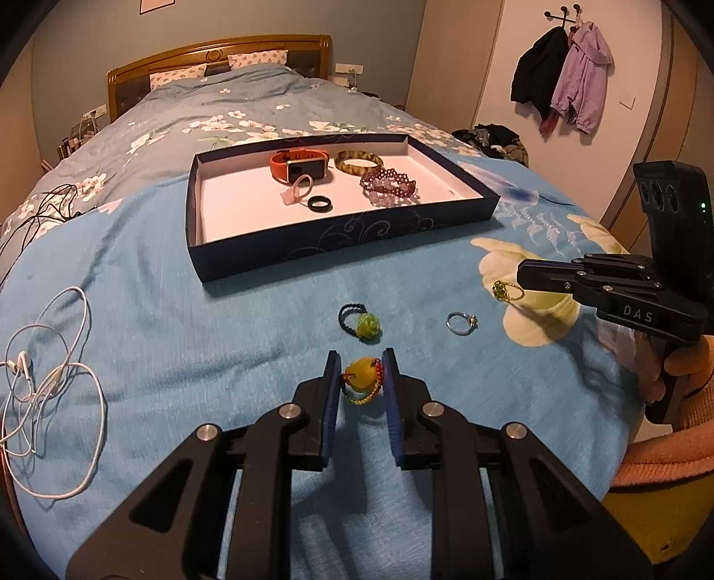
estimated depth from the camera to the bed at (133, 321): 13.7 centimetres
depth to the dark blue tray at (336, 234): 19.8 centimetres
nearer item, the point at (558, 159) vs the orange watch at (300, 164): The orange watch at (300, 164)
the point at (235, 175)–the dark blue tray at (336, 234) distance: 17.4 centimetres
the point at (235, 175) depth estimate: 27.6 centimetres
